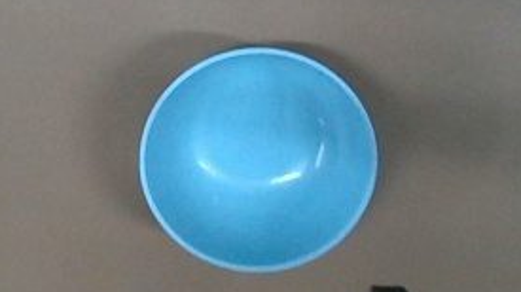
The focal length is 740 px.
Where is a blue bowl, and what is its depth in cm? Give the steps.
Location: (258, 158)
Edge pixels: (141, 159), (376, 159)
Apparent size = 376 - 141 = 235 px
True size ≈ 13.6 cm
Distance = focal length × true size / apparent size = 740 × 13.6 / 235 = 42.8 cm
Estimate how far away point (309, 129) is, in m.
0.46
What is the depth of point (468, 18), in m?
0.45
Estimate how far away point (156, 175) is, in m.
0.44
